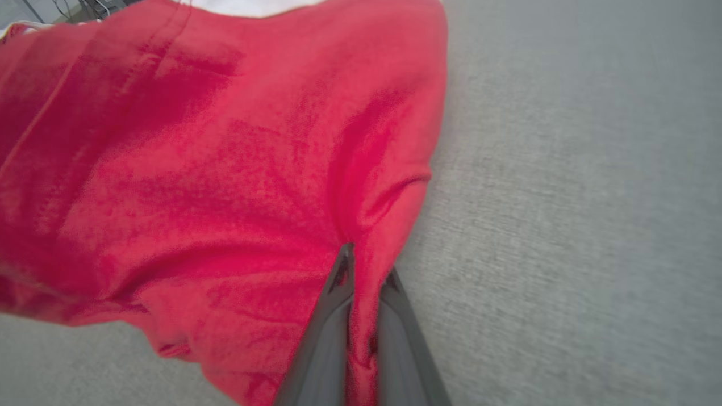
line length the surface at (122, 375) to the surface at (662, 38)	296 millimeters.
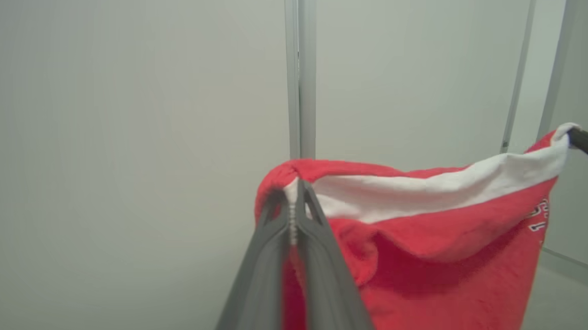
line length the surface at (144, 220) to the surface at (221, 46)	357 millimeters.
